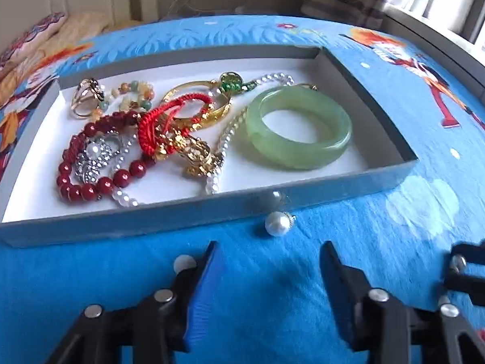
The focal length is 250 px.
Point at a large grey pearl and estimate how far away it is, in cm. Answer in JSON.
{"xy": [278, 223], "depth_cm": 13.2}
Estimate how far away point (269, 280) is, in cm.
12.3
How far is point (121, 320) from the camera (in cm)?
6.6
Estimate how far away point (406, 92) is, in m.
0.271
